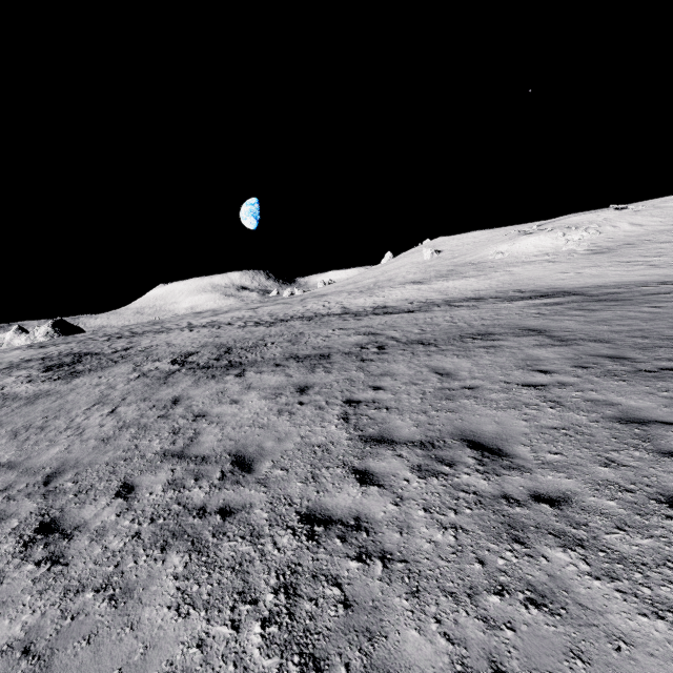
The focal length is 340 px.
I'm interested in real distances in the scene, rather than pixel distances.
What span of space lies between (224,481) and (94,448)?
4.47 m

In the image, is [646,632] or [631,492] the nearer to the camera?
[646,632]

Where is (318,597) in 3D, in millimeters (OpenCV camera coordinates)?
(-173, 2463, 3172)

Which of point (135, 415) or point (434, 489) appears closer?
point (434, 489)

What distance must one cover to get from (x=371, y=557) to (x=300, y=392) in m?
6.29

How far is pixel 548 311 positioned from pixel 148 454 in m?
17.2

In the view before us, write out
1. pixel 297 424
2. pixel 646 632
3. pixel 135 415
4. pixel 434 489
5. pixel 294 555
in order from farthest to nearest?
pixel 135 415, pixel 297 424, pixel 434 489, pixel 294 555, pixel 646 632

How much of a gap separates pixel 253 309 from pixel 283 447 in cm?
5632

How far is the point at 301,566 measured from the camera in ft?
11.7

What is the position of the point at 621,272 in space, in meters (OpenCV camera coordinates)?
(22.21, -4.95, 26.17)

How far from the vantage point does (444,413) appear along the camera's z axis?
22.2 feet

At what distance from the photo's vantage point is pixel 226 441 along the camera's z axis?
279 inches

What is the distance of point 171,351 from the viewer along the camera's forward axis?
76.2ft

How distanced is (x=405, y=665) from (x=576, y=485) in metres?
2.99

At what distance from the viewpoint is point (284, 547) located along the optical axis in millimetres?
3869

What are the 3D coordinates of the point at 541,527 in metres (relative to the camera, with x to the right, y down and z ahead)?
(2.18, 2.03, 3.58)

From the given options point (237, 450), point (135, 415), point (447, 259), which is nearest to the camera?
point (237, 450)

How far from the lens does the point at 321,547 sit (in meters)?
3.78

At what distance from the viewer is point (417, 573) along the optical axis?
10.7 ft

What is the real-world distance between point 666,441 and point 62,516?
9.00m

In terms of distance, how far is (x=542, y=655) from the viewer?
2.44 meters

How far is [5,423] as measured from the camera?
37.1 feet

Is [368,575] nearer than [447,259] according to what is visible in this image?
Yes
